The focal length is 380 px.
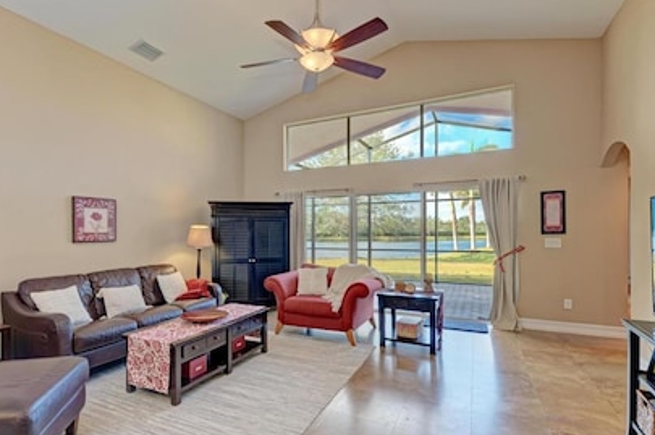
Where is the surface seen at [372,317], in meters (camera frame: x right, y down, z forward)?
(0.55, 1.34, 5.03)

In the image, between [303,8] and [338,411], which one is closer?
[338,411]

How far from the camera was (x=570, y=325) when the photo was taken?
16.9 ft

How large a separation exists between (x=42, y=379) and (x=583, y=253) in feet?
19.0

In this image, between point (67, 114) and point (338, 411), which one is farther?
point (67, 114)

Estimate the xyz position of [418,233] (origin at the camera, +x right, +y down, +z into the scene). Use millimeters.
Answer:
(1319, 261, 5919)

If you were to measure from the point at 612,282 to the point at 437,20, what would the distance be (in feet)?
12.8

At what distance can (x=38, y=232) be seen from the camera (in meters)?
3.66

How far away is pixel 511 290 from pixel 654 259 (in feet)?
8.99

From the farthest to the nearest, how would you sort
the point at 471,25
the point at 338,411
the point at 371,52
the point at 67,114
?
1. the point at 371,52
2. the point at 471,25
3. the point at 67,114
4. the point at 338,411

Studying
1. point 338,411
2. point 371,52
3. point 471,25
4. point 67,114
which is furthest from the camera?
point 371,52

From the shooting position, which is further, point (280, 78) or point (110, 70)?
point (280, 78)

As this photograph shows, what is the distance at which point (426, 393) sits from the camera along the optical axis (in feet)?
10.3

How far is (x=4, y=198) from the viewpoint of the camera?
3372mm

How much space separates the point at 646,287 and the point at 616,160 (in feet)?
6.60

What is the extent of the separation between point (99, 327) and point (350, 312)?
2.59m

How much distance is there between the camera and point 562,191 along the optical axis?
520 centimetres

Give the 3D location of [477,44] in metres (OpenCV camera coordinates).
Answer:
(2.04, -2.41, 5.63)

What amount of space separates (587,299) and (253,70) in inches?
212

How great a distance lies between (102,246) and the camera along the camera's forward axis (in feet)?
14.3

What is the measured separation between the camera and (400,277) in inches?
239

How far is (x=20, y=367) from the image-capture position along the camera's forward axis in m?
2.09

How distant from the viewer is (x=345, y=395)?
3.05 metres
